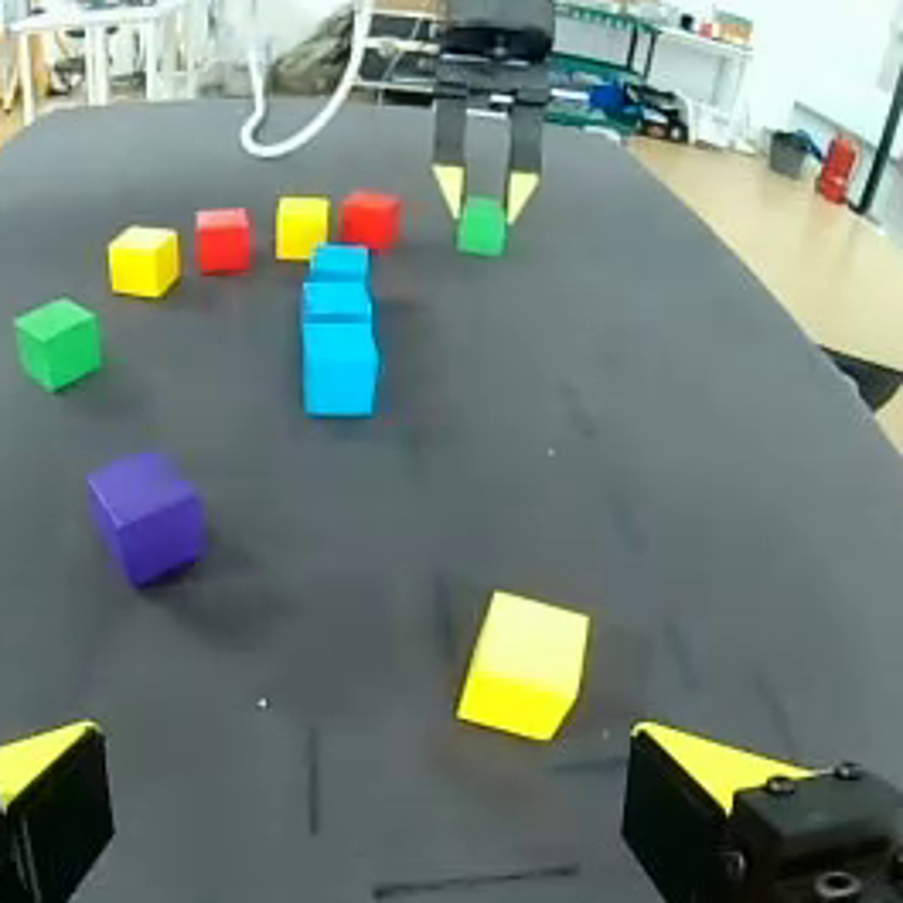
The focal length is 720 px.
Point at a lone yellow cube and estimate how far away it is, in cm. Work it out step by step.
Position in the image: (519, 659)
Endpoints: (470, 653), (582, 685)
Apparent size = √((582 − 470)² + (685 − 653)²) = 116 px
Physical size ≈ 3.3 cm
Distance from the camera = focal length × physical size ÷ apparent size = 720 × 3.3 ÷ 116 = 20.5 cm
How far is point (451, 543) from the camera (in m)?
0.268
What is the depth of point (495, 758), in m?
0.204
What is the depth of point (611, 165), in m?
0.676
